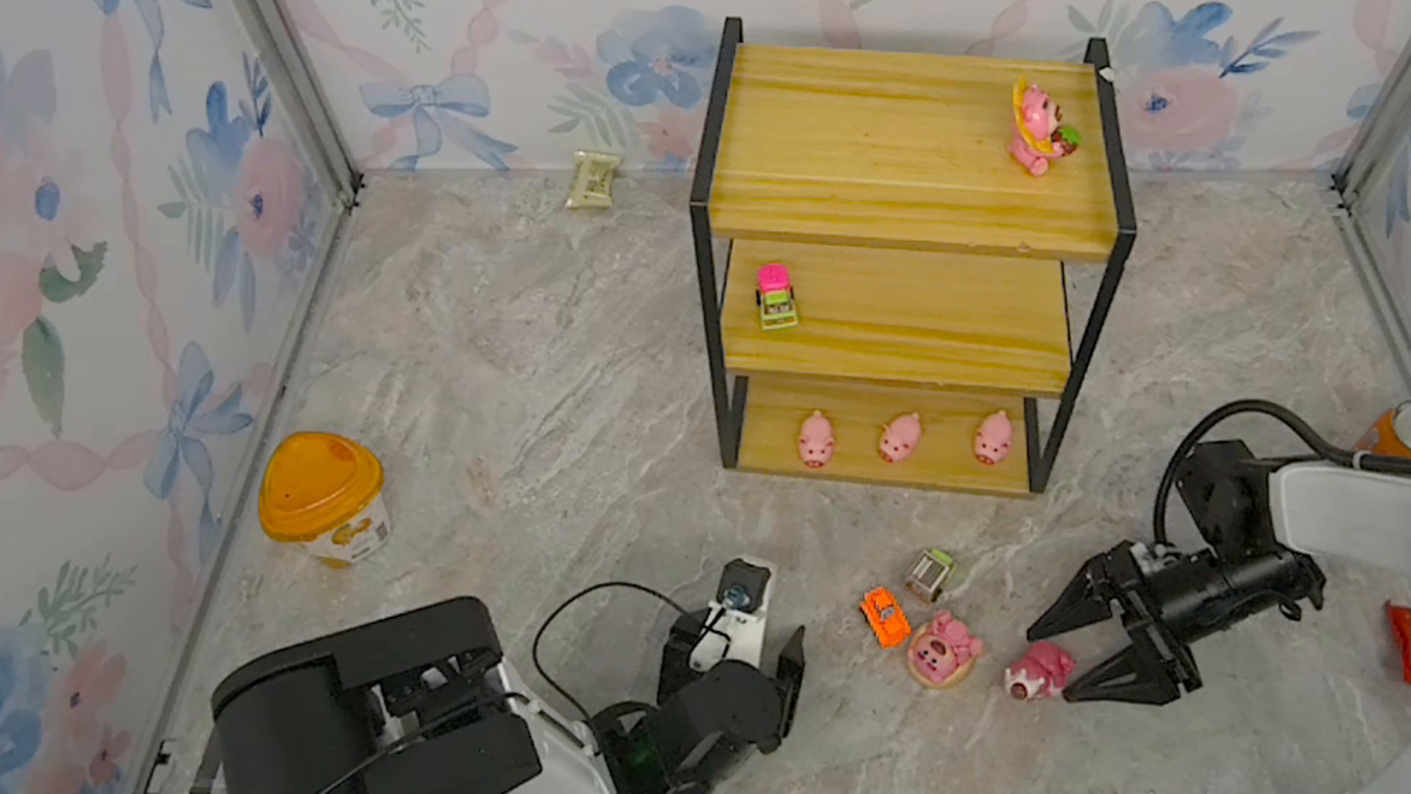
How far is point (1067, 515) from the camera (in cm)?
96.6
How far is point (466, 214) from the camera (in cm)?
119.4
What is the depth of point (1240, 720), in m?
0.846
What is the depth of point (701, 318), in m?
0.799
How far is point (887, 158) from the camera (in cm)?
76.4
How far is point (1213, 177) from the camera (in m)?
1.237
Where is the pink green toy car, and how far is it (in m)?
(777, 295), 0.860 m
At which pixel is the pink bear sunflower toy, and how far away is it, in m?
(1040, 136), 0.724 m
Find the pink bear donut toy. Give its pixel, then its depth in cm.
(941, 652), 85.5 cm
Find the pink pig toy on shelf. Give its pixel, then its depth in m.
(993, 441), 0.976 m
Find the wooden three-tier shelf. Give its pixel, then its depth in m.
(908, 255), 0.720 m
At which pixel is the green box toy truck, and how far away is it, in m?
(935, 566), 0.899 m
